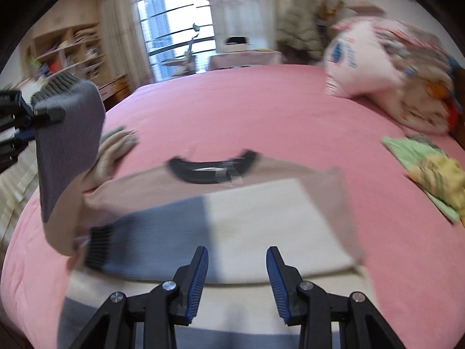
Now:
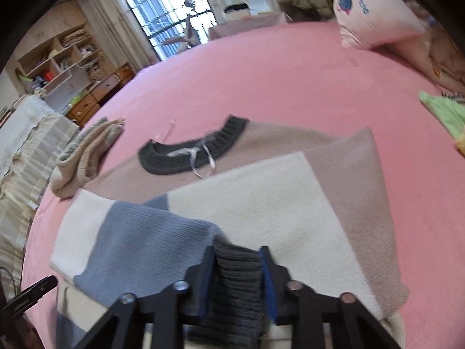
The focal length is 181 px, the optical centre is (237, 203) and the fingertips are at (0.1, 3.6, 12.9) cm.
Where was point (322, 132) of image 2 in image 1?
[310, 167]
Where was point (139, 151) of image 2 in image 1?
[166, 162]
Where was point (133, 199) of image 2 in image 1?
[170, 198]
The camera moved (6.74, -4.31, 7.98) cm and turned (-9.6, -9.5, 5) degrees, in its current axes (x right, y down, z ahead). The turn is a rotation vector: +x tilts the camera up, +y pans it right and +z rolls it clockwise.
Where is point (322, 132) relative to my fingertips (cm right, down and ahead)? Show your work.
In image 1: (310, 167)
Lens distortion: too large to triangulate
Depth ≈ 17.3 cm
Right of the camera ≈ 9.4 cm
Down from the camera ≈ -7.9 cm
From the fingertips = (right, down, depth) - fingertips = (9.4, -7.9, 17.3) - (0.1, 3.6, 12.9) = (9.3, -11.5, 4.4) cm
Between the fingers? no
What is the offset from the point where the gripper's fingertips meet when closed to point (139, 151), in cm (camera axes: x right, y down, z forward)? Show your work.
In image 1: (166, 162)
Lens distortion: too large to triangulate
Depth ≈ 25.2 cm
Right of the camera ≈ -15.8 cm
Down from the camera ≈ -8.5 cm
From the fingertips = (right, down, depth) - fingertips = (-15.8, -8.5, 25.2) - (0.1, 3.6, 12.9) = (-15.9, -12.1, 12.3) cm
Between the fingers? no
